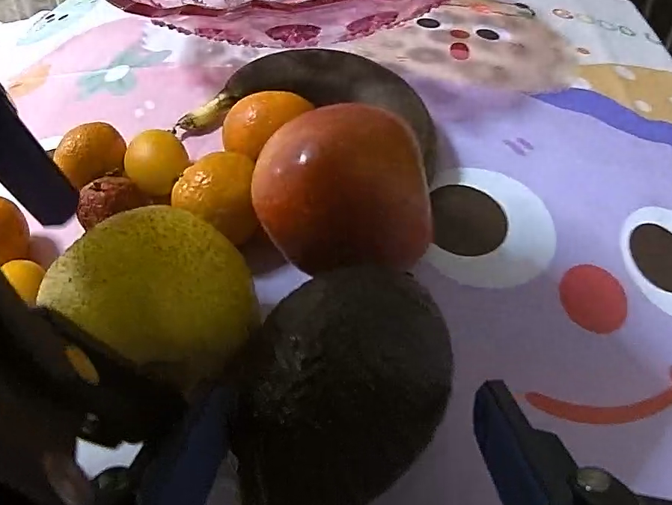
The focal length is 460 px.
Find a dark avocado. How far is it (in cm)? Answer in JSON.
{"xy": [344, 375], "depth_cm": 10.5}
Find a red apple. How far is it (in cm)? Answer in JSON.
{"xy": [340, 192], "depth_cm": 13.3}
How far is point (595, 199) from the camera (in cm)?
20.4
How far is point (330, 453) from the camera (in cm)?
10.1
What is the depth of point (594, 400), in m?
0.149
